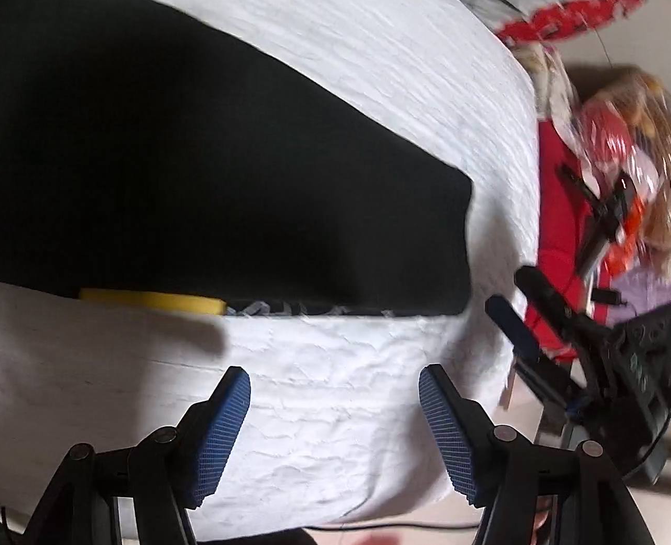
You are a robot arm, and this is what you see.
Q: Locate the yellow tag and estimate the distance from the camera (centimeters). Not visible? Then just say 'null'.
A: (154, 301), 11 cm
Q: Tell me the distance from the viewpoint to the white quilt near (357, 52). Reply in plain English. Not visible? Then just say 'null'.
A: That's 18 cm.
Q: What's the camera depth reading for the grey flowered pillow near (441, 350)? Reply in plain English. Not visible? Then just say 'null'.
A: null
